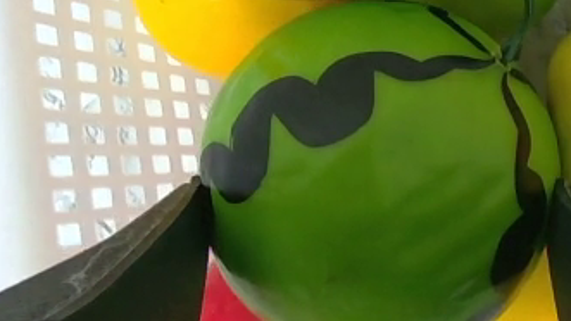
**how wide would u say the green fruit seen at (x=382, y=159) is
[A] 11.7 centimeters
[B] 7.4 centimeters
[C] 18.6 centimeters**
B

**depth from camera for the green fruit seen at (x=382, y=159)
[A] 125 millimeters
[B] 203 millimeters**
A

